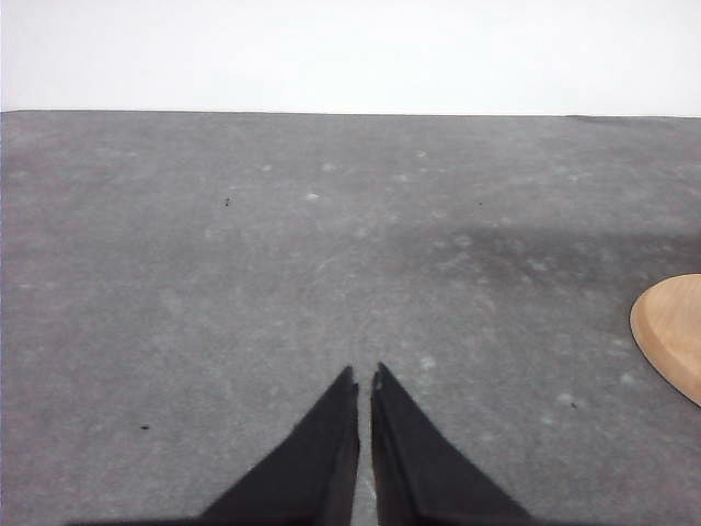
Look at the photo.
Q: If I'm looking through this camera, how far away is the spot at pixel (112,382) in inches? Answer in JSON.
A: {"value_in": 10.7}
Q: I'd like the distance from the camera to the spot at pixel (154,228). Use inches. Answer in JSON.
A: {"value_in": 16.2}
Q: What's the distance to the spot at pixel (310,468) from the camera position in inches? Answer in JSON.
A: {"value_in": 3.2}
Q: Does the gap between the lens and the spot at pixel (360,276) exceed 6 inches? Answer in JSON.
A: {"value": true}
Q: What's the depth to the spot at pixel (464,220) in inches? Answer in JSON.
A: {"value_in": 17.5}
